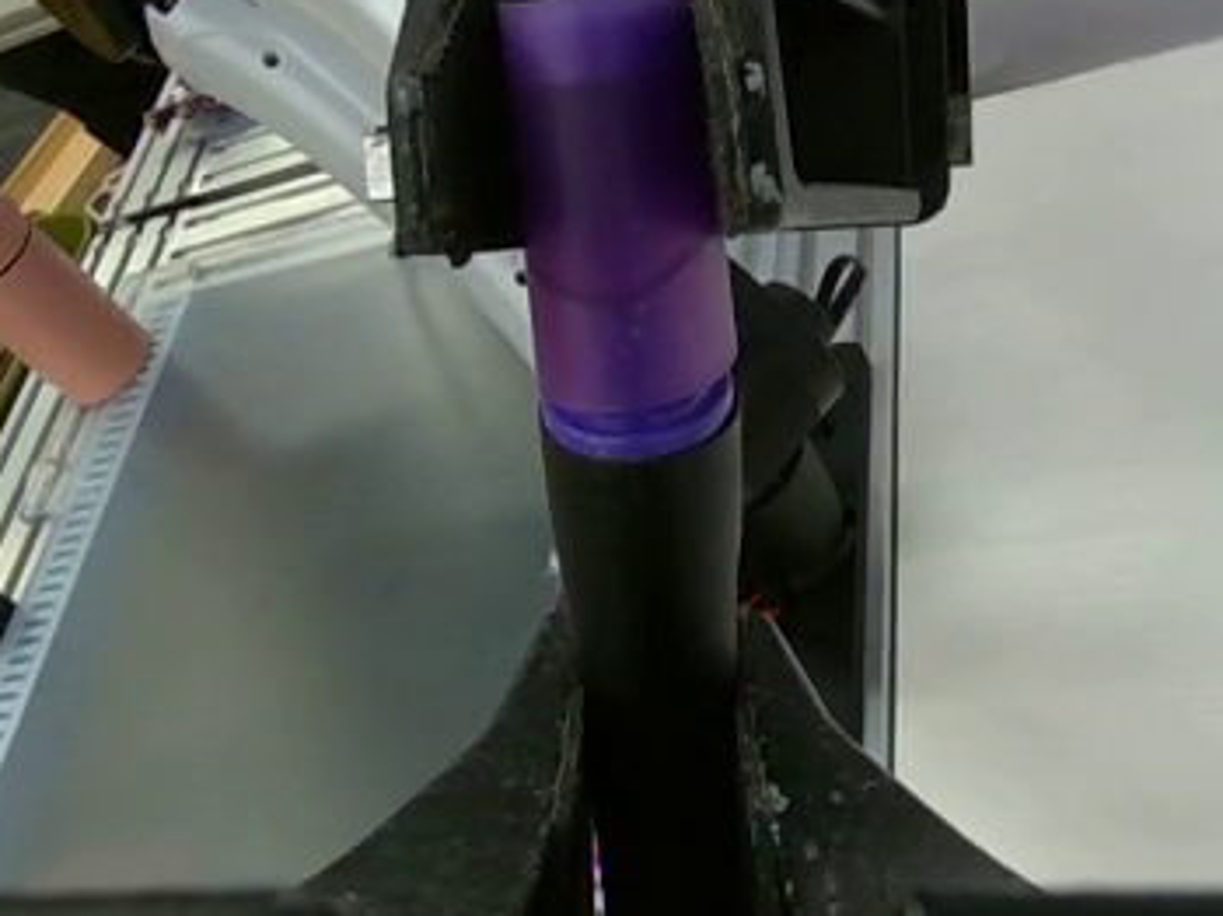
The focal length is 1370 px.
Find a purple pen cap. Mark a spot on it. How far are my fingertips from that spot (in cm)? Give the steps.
Where the fingertips would meet: at (670, 649), depth ≈ 14.9 cm
Purple pen cap: at (606, 85), depth ≈ 9.1 cm
Ahead = object depth − fingertip depth = 9.1 − 14.9 = -5.8 cm
Right of the fingertips ≈ -0.4 cm
Down from the fingertips ≈ -4.5 cm
Straight-line distance = √(ahead² + right² + down²) = √((-5.8)² + (-0.4)² + (-4.5)²) = 7.4 cm
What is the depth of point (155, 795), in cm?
64.5
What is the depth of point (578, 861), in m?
0.09
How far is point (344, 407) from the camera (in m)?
0.75
